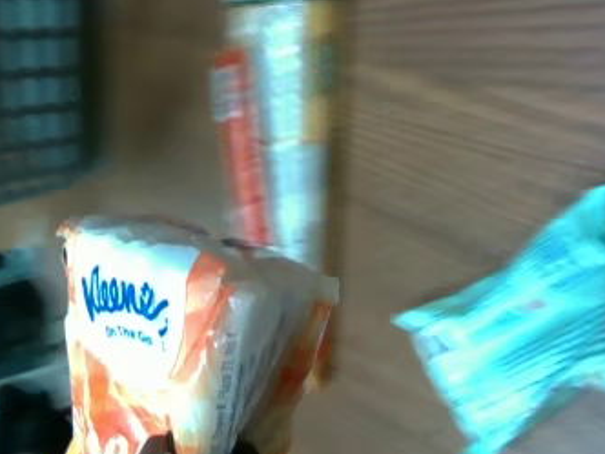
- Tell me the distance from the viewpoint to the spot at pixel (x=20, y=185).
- Relative to the camera, the spot at pixel (x=20, y=185) sits at a depth of 58.4 cm.
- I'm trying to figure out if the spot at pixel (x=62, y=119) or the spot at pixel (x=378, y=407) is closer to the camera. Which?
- Of the spot at pixel (x=62, y=119) and the spot at pixel (x=378, y=407), the camera is closer to the spot at pixel (x=378, y=407).
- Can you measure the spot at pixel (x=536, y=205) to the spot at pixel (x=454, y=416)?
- The vector from the spot at pixel (x=536, y=205) to the spot at pixel (x=454, y=416) has a length of 12.4 cm.
